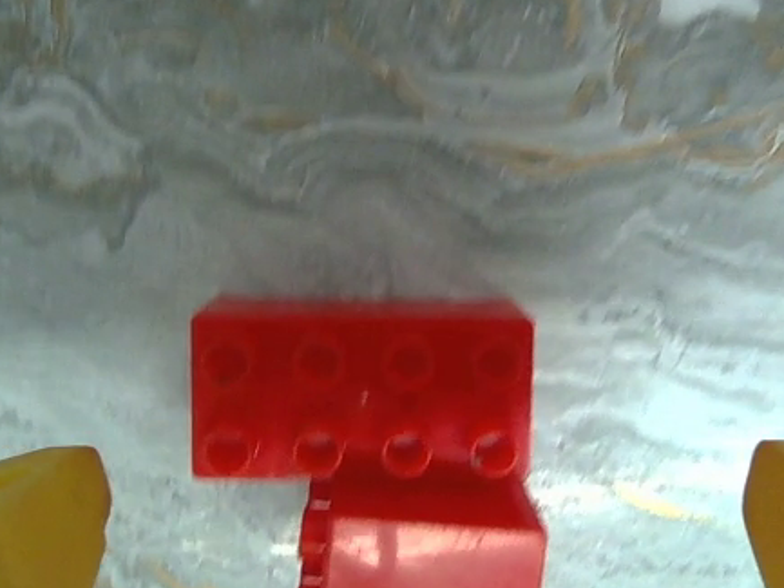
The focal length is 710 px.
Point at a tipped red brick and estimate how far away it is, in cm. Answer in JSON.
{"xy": [422, 570], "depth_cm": 12.0}
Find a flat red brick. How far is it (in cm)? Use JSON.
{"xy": [359, 386], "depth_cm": 12.9}
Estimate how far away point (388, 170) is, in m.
0.148
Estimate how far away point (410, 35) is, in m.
0.146
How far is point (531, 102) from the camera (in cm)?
14.9
